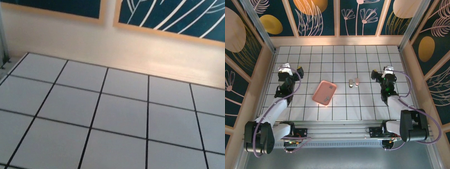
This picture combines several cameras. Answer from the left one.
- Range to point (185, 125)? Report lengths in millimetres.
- Close to 415 millimetres.
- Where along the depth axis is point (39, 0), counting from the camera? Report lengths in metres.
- Maybe 0.472 metres.
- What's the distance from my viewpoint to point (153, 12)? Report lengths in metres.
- 0.457 metres from the camera.
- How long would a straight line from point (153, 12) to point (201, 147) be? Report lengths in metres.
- It comes to 0.275 metres.
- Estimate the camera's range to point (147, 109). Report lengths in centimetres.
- The depth is 43.7 centimetres.
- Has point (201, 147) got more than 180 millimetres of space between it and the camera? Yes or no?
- yes
